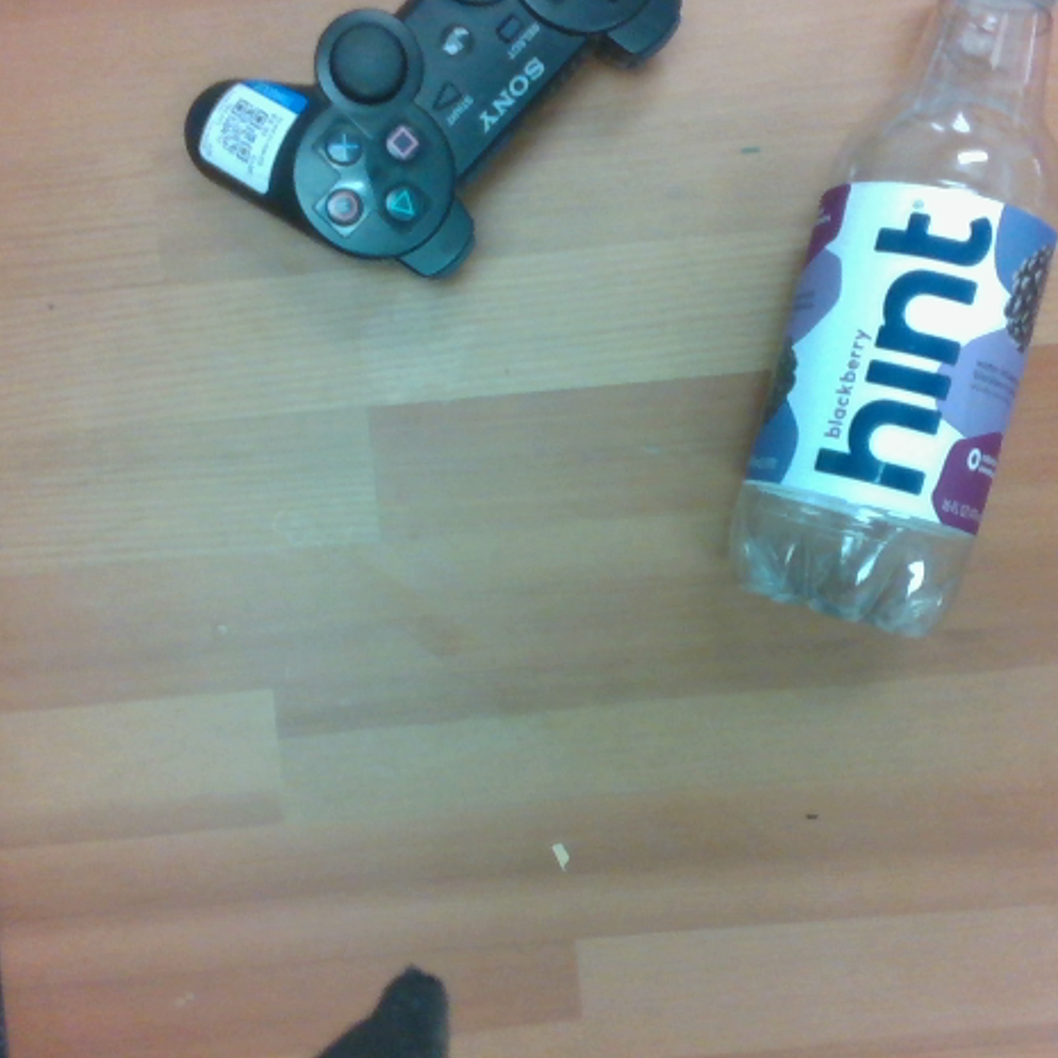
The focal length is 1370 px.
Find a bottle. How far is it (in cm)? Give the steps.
Position in the image: (888, 412)
Opposite edges: (808, 252), (1033, 315)
Size in the image = sqrt((1033 - 808)^2 + (315 - 252)^2) = 234 px
True size ≈ 6.2 cm
Distance = focal length * true size / size in the image = 1370 * 6.2 / 234 = 36.3 cm
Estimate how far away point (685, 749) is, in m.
0.421
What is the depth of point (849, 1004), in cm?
41.9
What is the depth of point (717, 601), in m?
0.422
